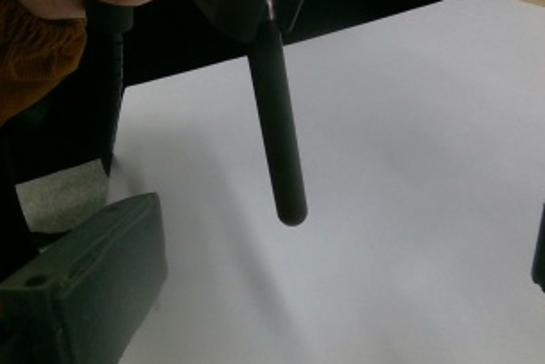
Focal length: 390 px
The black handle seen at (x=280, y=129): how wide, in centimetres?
1.1 cm
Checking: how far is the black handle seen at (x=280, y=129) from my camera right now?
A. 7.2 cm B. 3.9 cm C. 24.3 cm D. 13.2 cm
D. 13.2 cm
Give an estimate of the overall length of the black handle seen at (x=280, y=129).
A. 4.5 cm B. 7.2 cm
B. 7.2 cm
